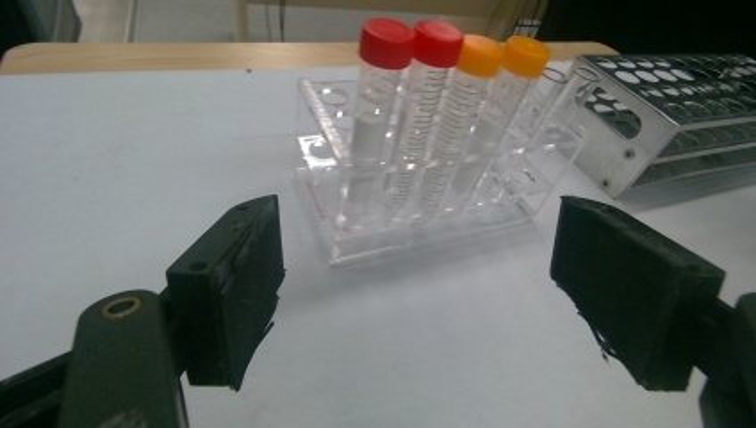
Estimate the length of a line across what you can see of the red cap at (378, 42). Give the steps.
True span ≈ 2.0 cm
Endpoints: (360, 40), (413, 47)
Span in pixels = √((413 − 360)² + (47 − 40)²) = 53 px
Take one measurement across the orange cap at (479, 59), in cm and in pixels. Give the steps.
True span ≈ 1.8 cm
Endpoints: (475, 76), (486, 38)
Span in pixels = √((486 − 475)² + (76 − 38)²) = 40 px
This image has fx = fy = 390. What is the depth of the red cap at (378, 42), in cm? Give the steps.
Depth = focal length × true span / span in pixels = 390 × 2.0 / 53 = 14.7 cm
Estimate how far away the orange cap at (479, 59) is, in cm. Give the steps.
Depth = focal length × true span / span in pixels = 390 × 1.8 / 40 = 17.6 cm
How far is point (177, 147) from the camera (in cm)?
26.7
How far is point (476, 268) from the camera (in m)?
0.24
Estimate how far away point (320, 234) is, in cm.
23.5
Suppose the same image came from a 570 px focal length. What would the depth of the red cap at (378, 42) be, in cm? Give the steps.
Depth = focal length × true span / span in pixels = 570 × 2.0 / 53 = 21.5 cm
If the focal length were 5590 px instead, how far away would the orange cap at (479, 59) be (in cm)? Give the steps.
Depth = focal length × true span / span in pixels = 5590 × 1.8 / 40 = 251.6 cm
